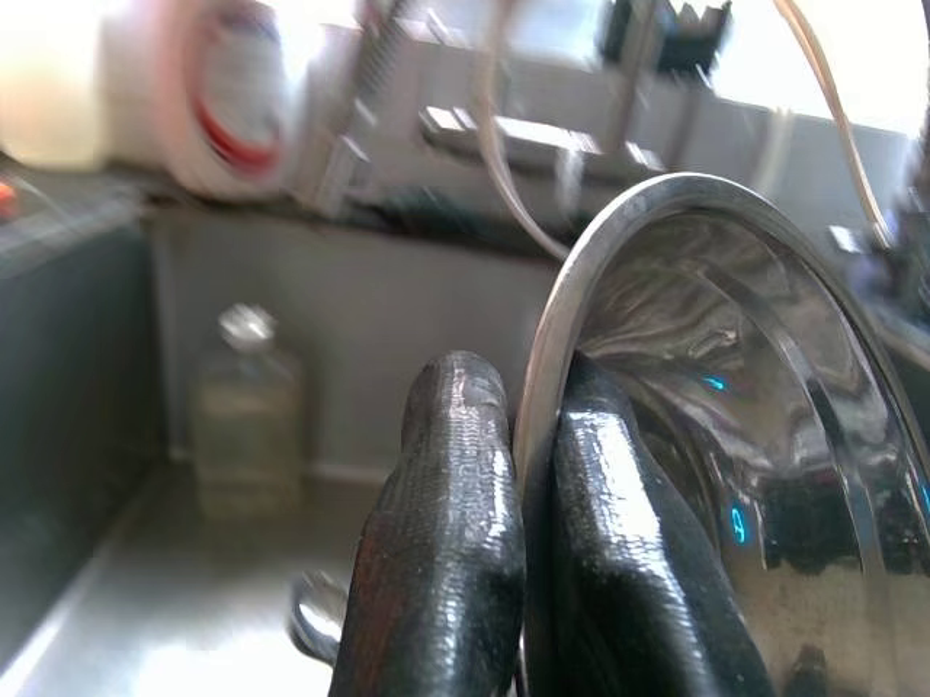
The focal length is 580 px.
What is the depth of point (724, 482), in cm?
15.7
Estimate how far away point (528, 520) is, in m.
0.069
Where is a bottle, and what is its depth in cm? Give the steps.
Position in the image: (247, 391)
Edges: (192, 410), (300, 410)
Span in the image = 300 - 192 = 108 px
True span ≈ 7.1 cm
Depth = focal length * true span / span in the image = 580 * 7.1 / 108 = 38.1 cm
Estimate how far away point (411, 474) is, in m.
0.064
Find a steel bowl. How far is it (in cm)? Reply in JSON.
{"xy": [757, 376], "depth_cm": 15.7}
